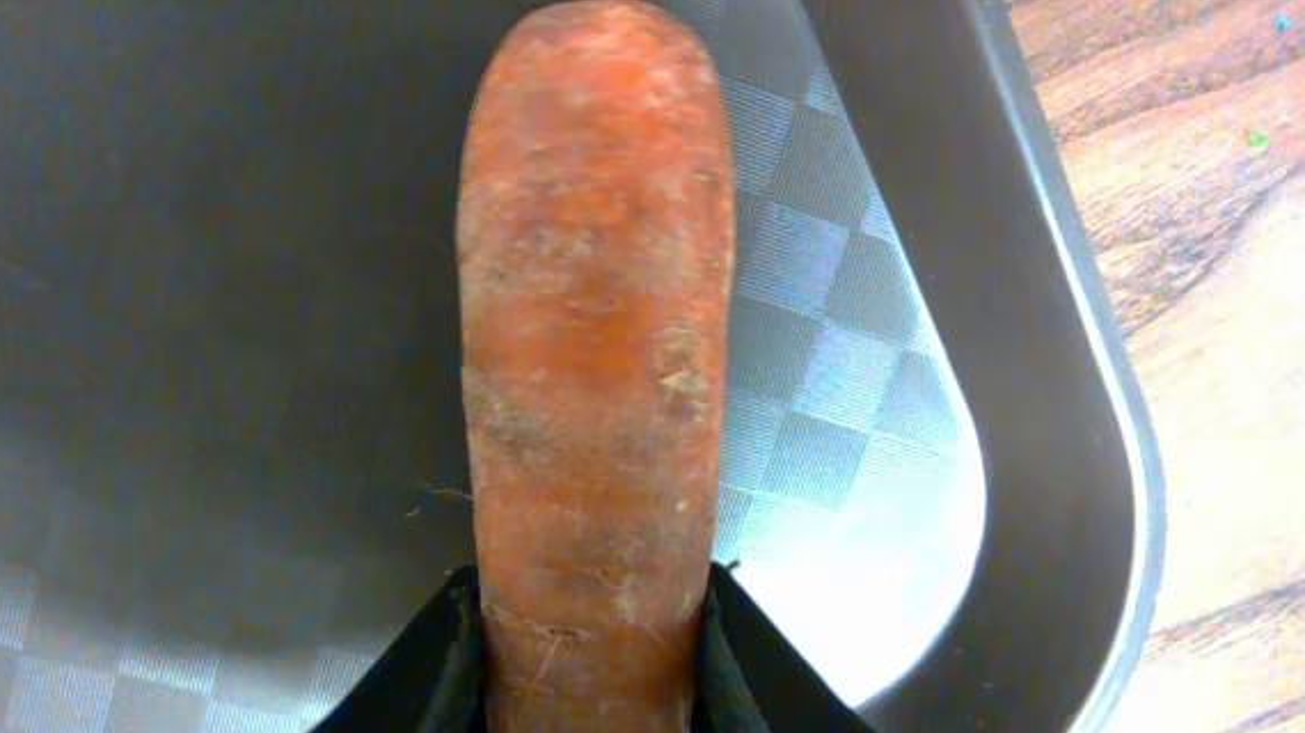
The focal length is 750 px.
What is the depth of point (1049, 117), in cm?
9.6
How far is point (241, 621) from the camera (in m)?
0.10
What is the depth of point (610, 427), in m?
0.07
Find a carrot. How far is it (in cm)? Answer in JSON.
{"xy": [596, 221], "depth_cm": 7.0}
